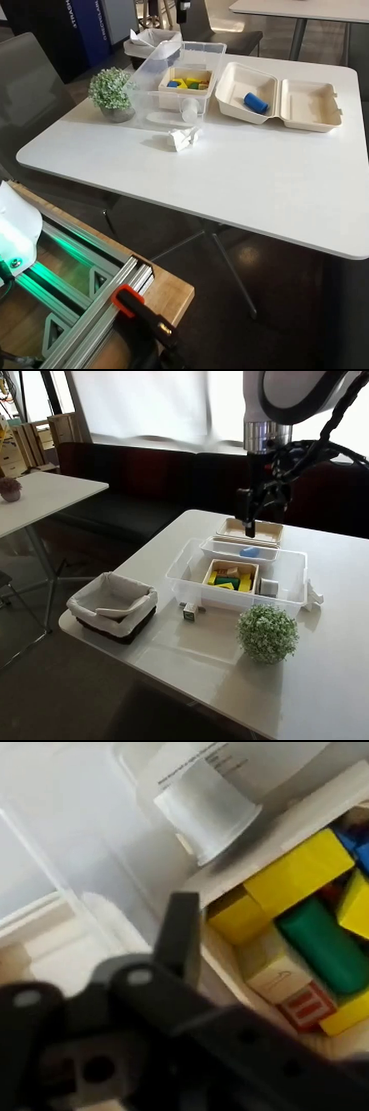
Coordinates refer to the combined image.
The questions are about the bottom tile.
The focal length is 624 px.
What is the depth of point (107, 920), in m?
0.324
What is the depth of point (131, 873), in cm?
39.7
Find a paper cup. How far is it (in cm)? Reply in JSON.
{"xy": [209, 806], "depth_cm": 33.8}
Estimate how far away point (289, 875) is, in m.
0.359
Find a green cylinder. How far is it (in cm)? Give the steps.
Location: (325, 945)
Opposite edges: (293, 908), (363, 989)
Size in the image = √((363 − 293)² + (989 − 908)²) = 107 px
True size ≈ 6.6 cm
Distance from the camera = focal length × true size / size in the image = 624 × 6.6 / 107 = 38.5 cm
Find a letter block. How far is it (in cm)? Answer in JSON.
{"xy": [285, 977], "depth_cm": 36.1}
